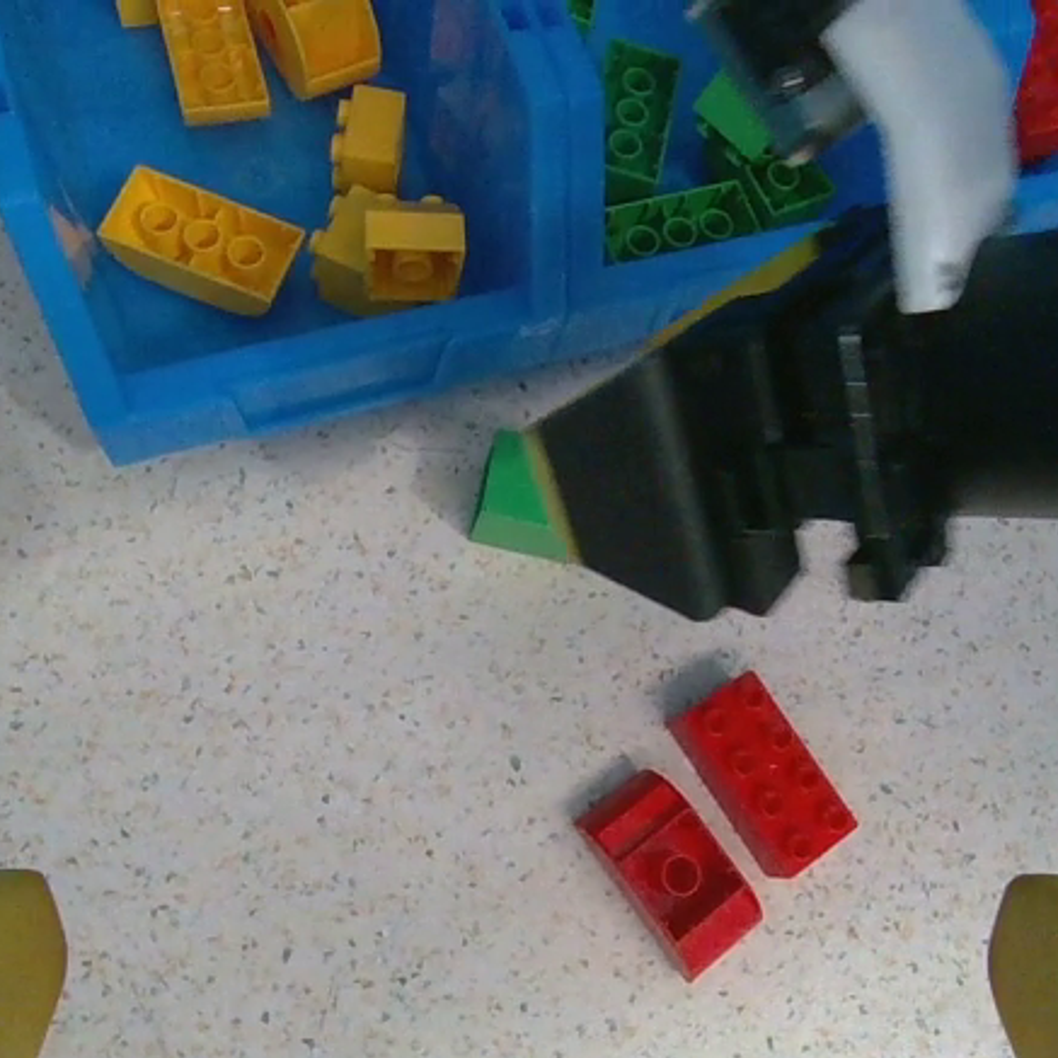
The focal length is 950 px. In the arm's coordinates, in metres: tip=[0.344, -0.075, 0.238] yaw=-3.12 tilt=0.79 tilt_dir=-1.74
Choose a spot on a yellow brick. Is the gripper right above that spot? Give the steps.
Yellow brick: at (209, 248)
Spot straight below the gripper: (395, 890)
Gap right in the picture ≈ -0.077 m
Gap up in the picture ≈ 0.219 m
Picture right, in the arm's axes = (cos(yaw), sin(yaw)) = (cos(-3.12), sin(-3.12)) = (-1.000, -0.022)
Picture up, in the arm's axes = (-sin(yaw), cos(yaw)) = (0.022, -1.000)
Move = gap right × picture right + gap up × picture up = -0.077 × (-1.000, -0.022) + 0.219 × (0.022, -1.000) = (0.082, -0.217) m
Target = tip + move = (0.344, -0.075) + (0.082, -0.217) = (0.426, -0.292) m
Distance to move = √(0.082² + (-0.217)²) = 0.232 m
Lined up (within 0.02 m)? 0.232 ≥ 0.02, so no
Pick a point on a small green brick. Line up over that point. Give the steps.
Small green brick: at (640, 73)
Spot straight below the gripper: (395, 890)
Gap right in the picture ≈ 0.082 m
Gap up in the picture ≈ 0.310 m
Picture right, in the arm's axes = (cos(yaw), sin(yaw)) = (cos(-3.12), sin(-3.12)) = (-1.000, -0.022)
Picture up, in the arm's axes = (-sin(yaw), cos(yaw)) = (0.022, -1.000)
Move = gap right × picture right + gap up × picture up = 0.082 × (-1.000, -0.022) + 0.310 × (0.022, -1.000) = (-0.075, -0.312) m
Target = tip + move = (0.344, -0.075) + (-0.075, -0.312) = (0.269, -0.387) m
Distance to move = √((-0.075)² + (-0.312)²) = 0.321 m
Lined up to begin with (within 0.02 m)? 0.321 ≥ 0.02, so no
